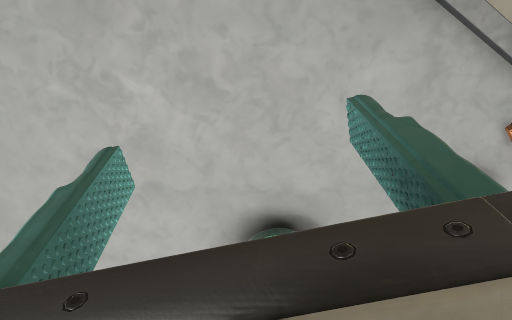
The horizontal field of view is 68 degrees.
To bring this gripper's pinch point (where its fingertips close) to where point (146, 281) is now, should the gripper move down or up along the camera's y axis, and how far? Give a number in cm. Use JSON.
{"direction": "down", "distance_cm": 3.1}

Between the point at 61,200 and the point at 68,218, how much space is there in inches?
0.51

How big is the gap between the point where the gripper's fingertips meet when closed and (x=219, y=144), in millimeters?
391

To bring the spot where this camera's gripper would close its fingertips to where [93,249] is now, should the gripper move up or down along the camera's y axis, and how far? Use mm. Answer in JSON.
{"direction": "down", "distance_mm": 41}

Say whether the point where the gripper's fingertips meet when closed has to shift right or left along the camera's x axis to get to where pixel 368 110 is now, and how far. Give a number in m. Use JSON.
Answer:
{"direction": "right", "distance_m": 0.056}

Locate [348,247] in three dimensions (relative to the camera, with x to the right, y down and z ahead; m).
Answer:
(0.017, 0.016, 0.068)

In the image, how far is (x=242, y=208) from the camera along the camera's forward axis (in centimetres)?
62.4

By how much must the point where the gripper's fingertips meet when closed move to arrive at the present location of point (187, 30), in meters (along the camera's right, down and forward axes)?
(-0.082, -0.165, 0.316)

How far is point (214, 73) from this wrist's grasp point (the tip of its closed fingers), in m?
0.363

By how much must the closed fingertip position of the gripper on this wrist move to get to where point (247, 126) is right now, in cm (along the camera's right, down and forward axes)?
(-0.3, -4.2, 37.7)

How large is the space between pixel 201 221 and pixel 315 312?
1.921 ft

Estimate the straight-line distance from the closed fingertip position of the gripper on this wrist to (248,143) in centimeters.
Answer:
39.0

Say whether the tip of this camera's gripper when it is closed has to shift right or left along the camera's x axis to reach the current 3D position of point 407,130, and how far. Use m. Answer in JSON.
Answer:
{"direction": "right", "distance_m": 0.062}

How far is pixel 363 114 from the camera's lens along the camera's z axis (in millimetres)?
154

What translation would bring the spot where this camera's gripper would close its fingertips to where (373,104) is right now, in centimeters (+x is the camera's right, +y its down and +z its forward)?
(6.0, -1.6, -2.4)

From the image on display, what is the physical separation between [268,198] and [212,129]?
0.149m

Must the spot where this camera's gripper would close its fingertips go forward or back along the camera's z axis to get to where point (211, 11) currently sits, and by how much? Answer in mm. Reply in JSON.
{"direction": "forward", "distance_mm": 307}

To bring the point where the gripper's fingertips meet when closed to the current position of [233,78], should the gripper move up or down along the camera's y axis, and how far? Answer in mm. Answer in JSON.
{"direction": "up", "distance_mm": 107}

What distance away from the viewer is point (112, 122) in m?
0.551

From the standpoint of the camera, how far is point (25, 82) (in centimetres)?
52.1
